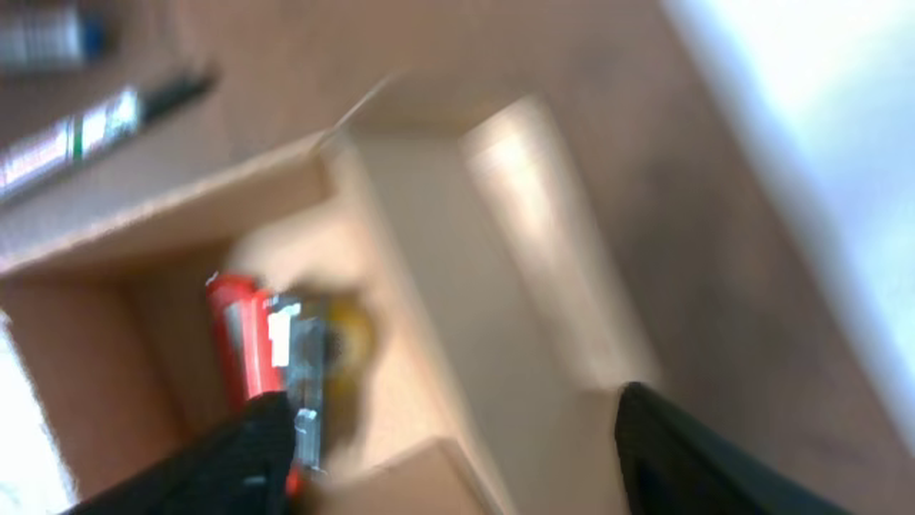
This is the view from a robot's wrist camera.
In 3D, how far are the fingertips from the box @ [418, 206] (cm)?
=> 16.4
